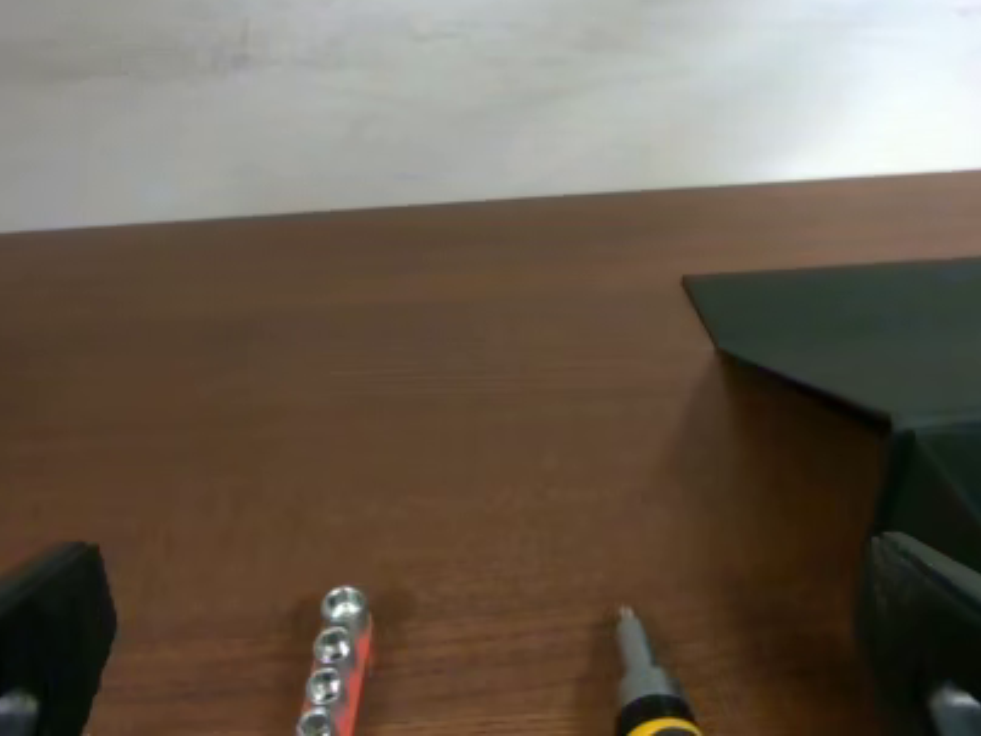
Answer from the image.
<question>Please report the left/right offset of the screwdriver at pixel (649, 686) from the gripper. Measure in centimetres.</question>
<answer>right by 5.0cm</answer>
<question>how far forward must the claw go to be level with the screwdriver at pixel (649, 686)
Measure in centimetres.</question>
<answer>9.4cm</answer>
<question>up or down in the cam view to aim at the screwdriver at pixel (649, 686)</question>
<answer>down</answer>
